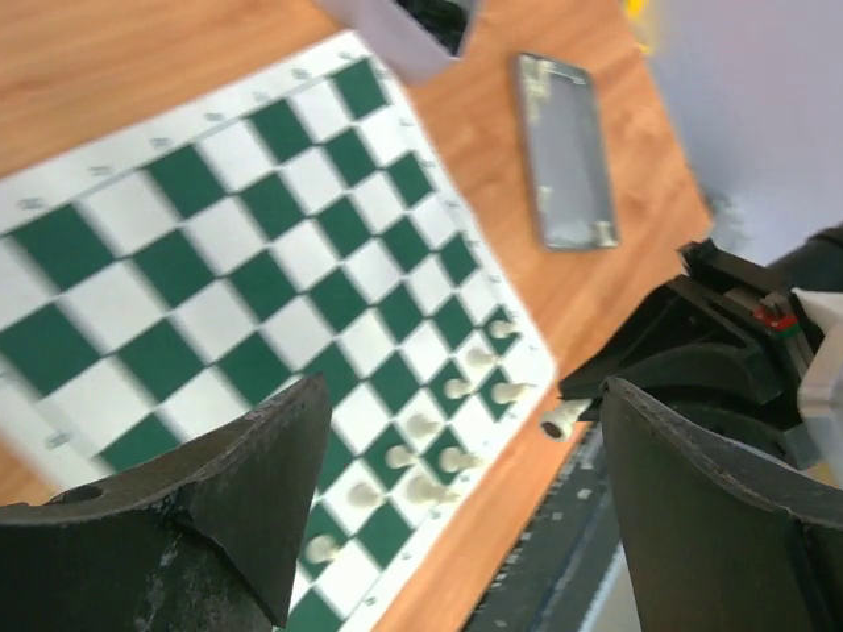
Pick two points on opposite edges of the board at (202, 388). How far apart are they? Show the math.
Real size ≈ 33.4 cm
Endpoints: (46, 476), (480, 234)
Apparent size = √((480 − 46)² + (476 − 234)²) = 497 px
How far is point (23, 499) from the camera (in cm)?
26.8
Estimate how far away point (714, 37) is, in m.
0.729
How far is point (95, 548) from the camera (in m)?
0.055
